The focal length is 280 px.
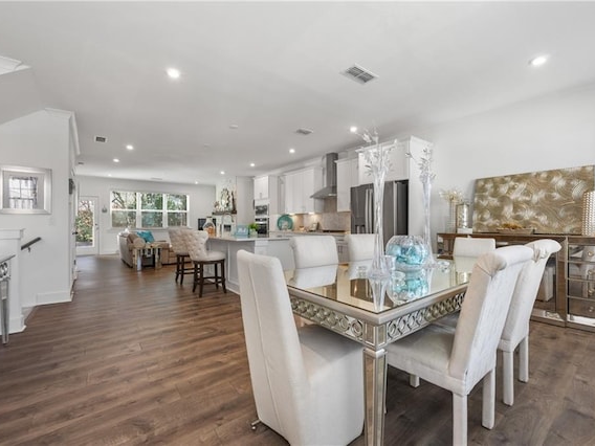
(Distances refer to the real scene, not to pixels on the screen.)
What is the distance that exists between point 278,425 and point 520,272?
1480 millimetres

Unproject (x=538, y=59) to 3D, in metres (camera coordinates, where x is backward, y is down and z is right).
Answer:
(-2.57, -1.54, 2.28)

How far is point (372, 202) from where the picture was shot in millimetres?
4751

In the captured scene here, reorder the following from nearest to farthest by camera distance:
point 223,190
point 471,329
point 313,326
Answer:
point 471,329
point 313,326
point 223,190

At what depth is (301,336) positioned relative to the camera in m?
1.54

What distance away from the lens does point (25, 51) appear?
259cm

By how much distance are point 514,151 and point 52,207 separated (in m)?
6.34

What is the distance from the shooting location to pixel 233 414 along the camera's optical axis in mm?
1664

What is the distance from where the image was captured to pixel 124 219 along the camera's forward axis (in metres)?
10.6

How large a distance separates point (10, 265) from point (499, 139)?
583 centimetres

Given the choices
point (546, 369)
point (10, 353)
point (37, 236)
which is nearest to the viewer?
point (546, 369)

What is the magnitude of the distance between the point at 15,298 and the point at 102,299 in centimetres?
132

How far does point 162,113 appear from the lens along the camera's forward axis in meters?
4.00

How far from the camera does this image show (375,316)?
1110 mm

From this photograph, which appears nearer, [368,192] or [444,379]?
[444,379]

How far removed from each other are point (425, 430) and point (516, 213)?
3.21 m

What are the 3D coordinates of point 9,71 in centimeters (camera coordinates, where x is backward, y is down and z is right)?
(-279, -147, -278)

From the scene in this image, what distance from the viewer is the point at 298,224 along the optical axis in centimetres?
768

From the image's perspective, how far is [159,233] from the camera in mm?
11061

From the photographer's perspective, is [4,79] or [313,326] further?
[4,79]

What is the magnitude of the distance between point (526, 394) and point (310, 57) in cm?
310

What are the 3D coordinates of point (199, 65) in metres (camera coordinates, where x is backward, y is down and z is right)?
(-2.76, -1.54, -0.95)

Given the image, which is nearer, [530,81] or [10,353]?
[10,353]
